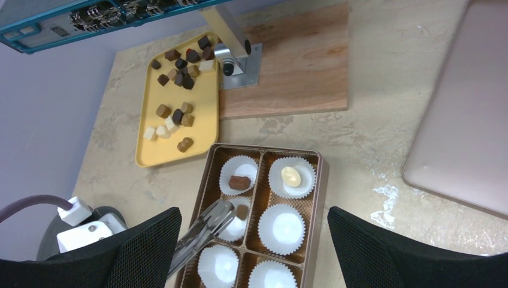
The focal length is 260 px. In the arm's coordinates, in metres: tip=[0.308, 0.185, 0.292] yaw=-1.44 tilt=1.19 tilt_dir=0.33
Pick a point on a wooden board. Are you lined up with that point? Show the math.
Wooden board: pixel (302, 86)
Spot straight below the gripper: (341, 239)
Error right in the picture ≈ -0.031 m
Error up in the picture ≈ 0.262 m
Picture right, in the arm's axes = (cos(yaw), sin(yaw)) = (cos(-1.44), sin(-1.44)) = (0.130, -0.991)
Picture up, in the arm's axes = (-sin(yaw), cos(yaw)) = (0.991, 0.130)
Move = error right × picture right + error up × picture up = -0.031 × (0.130, -0.991) + 0.262 × (0.991, 0.130) = (0.256, 0.065) m
New position = tip + move = (0.308, 0.185) + (0.256, 0.065) = (0.564, 0.250) m
Length of the move = √(0.256² + 0.065²) = 0.264 m
Lined up (within 0.02 m)? 0.264 ≥ 0.02, so no
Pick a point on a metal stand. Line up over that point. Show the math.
Metal stand: pixel (237, 54)
Spot straight below the gripper: (341, 239)
Error right in the picture ≈ -0.131 m
Error up in the picture ≈ 0.328 m
Picture right, in the arm's axes = (cos(yaw), sin(yaw)) = (cos(-1.44), sin(-1.44)) = (0.130, -0.991)
Picture up, in the arm's axes = (-sin(yaw), cos(yaw)) = (0.991, 0.130)
Move = error right × picture right + error up × picture up = -0.131 × (0.130, -0.991) + 0.328 × (0.991, 0.130) = (0.308, 0.172) m
New position = tip + move = (0.308, 0.185) + (0.308, 0.172) = (0.616, 0.357) m
Length of the move = √(0.308² + 0.172²) = 0.353 m
Lined up already (within 0.02 m)? 0.353 ≥ 0.02, so no
